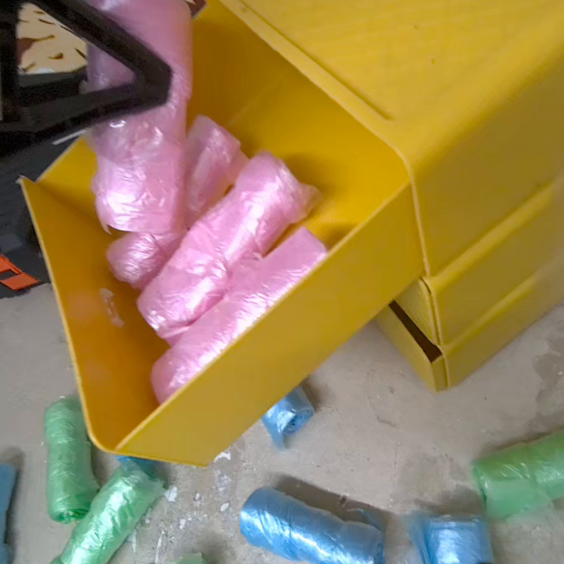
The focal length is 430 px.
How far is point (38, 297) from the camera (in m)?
0.533
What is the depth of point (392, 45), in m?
0.164
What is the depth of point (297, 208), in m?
0.202
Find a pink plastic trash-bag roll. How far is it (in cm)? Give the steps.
Pixel: (274, 274)
Edge pixels: (152, 384), (312, 234)
Apparent size = √((312 - 152)² + (384 - 234)²) = 219 px
Real size ≈ 9.6 cm
Distance from the camera = focal length × real size / apparent size = 430 × 9.6 / 219 = 18.8 cm
